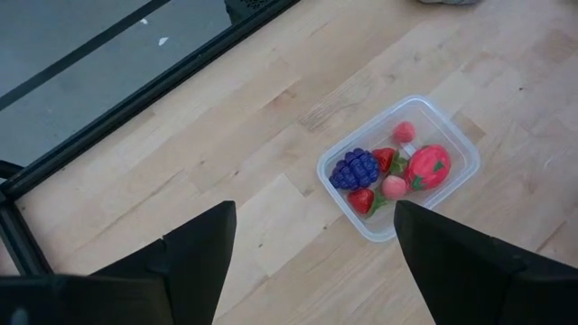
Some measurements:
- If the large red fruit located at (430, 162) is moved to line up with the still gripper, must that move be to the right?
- No.
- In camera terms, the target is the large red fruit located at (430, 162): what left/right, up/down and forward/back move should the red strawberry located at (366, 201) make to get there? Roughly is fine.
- Right by 0.07 m, up by 0.05 m, back by 0.01 m.
